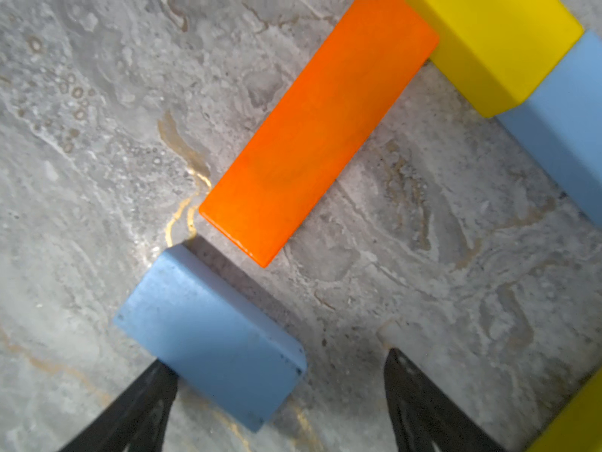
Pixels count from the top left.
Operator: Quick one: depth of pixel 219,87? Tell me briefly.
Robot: It's roughly 9.0 cm from the lens.
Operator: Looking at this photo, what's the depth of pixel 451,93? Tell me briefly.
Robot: 9.9 cm from the camera.
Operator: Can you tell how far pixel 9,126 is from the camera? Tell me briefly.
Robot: It's 8.4 cm away.
